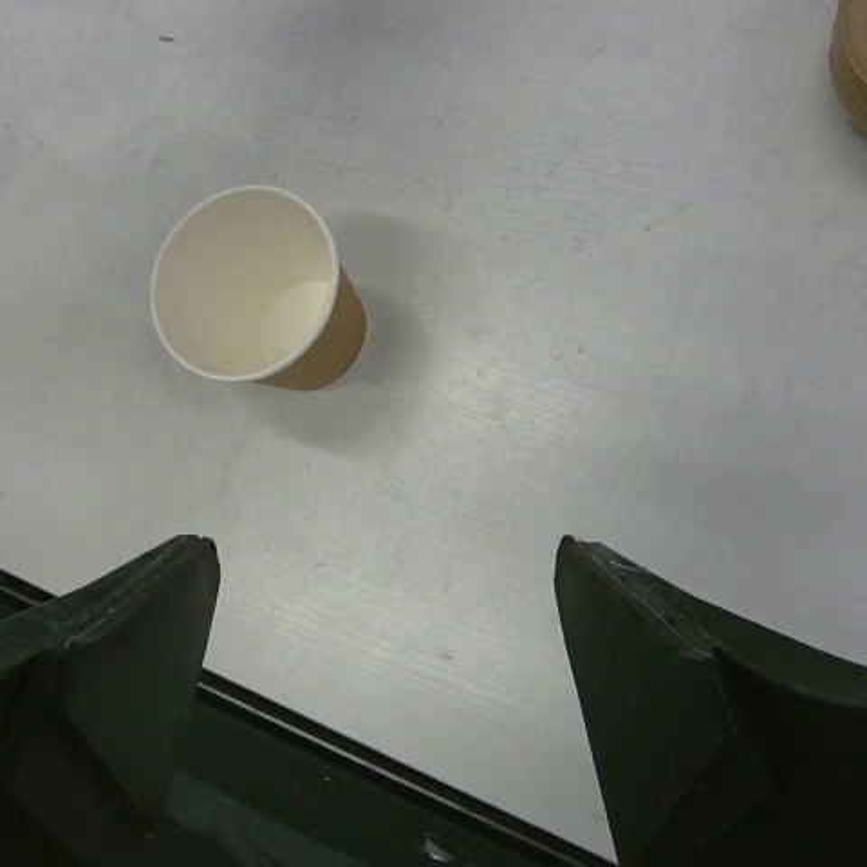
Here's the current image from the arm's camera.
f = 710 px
which way to nudge the arm for the cup at (255, 302), left or right
Left.
Can you tell how far the cup at (255, 302) is from the camera (inches)?
About 15.2 inches.
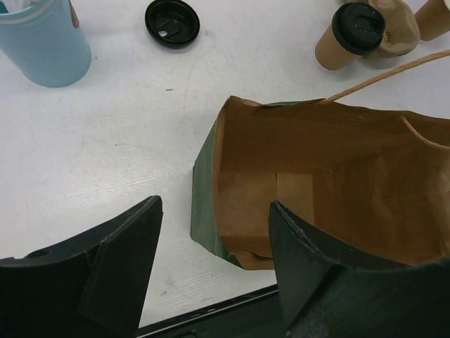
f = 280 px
which way to nudge the arm for the cup at (354, 34), left or right
Right.
Can you tell how far the bag at (363, 172) is from the camera (inches)?
About 13.4 inches.
